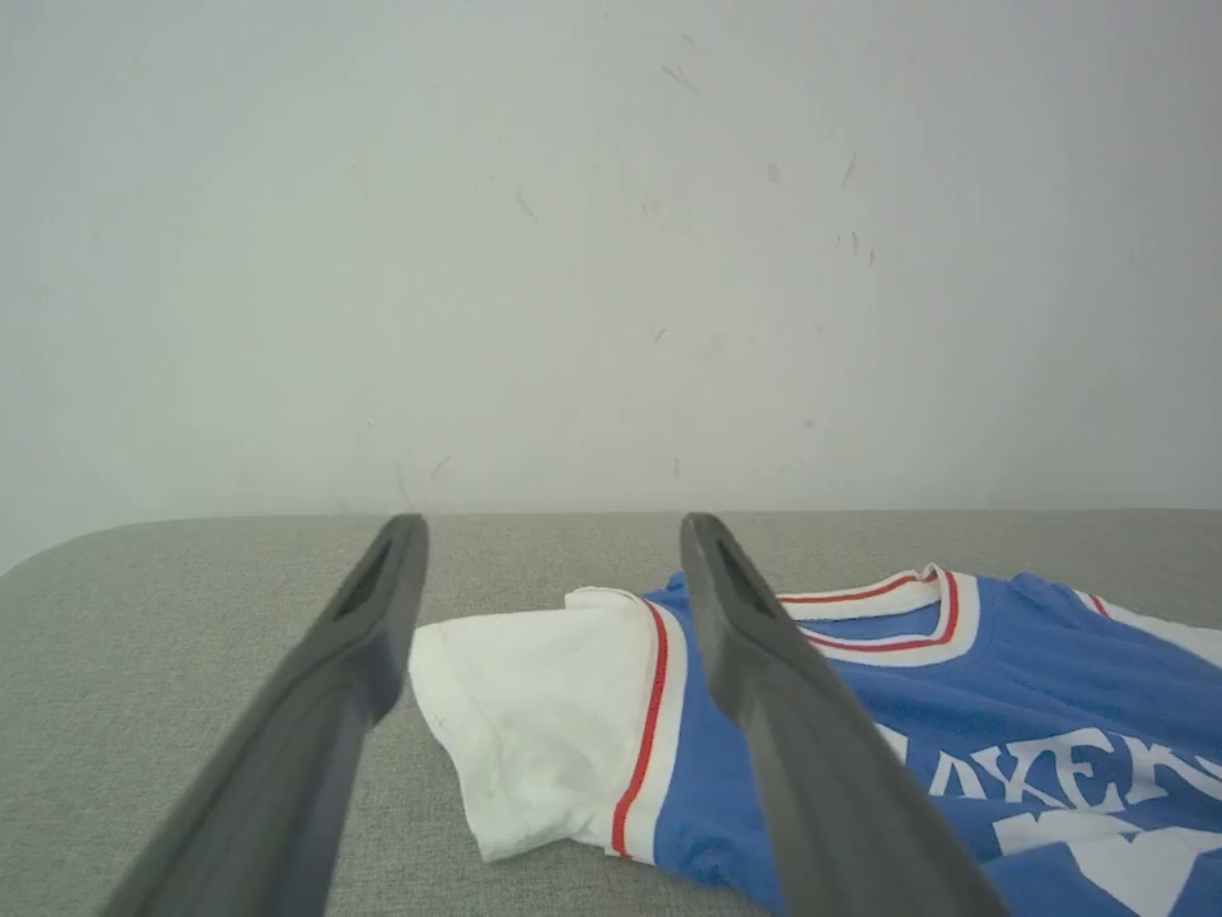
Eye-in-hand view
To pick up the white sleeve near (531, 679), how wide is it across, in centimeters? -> Looks like 8.5 cm.
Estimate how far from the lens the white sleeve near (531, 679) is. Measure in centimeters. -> Around 28.4 cm.
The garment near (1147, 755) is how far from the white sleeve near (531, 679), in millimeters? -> Approximately 251 mm.
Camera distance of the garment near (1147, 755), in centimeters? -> It's about 23.6 cm away.
